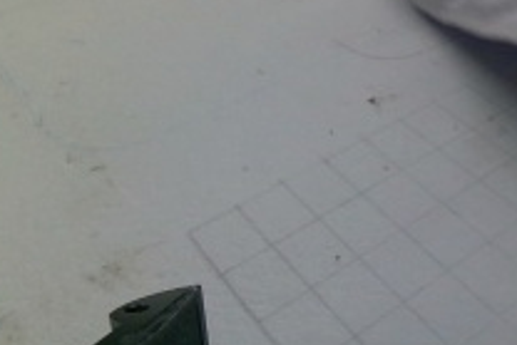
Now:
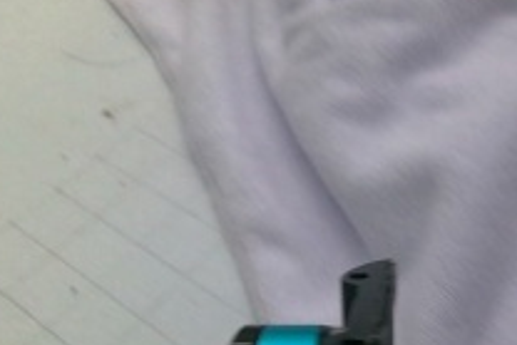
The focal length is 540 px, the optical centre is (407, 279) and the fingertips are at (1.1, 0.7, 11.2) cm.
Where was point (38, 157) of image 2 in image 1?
[308, 127]
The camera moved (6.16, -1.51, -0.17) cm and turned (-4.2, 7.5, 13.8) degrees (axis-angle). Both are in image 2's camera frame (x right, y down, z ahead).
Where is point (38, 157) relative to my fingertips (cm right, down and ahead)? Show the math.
Same point in image 1: (308, 127)
Lens distortion: small
Corrected for the turn = (308, 127) rotated by (4.2, -7.5, -13.8) degrees = (189, 116)
Disparity in x = 189 − 38 = 151 px
Pixels from centre = 189 − 407 = -218 px
Depth = (focal length × move right − pixels from centre × move ahead) / disparity = (540 × 6.16 − (-218) × (-0.17)) / 151 = (3326.4 − 37.06) / 151 = 3289.34 / 151 = 21.8 cm
Right of the camera ≈ -15.1 cm
Down from the camera ≈ -5.0 cm
Offset = (right, down, depth) − fingertips = (-15.1, -5.0, 21.8) − (1.1, 0.7, 11.2) = (-16.2, -5.7, 10.6) cm
Would closing now pinch that exact spot? no
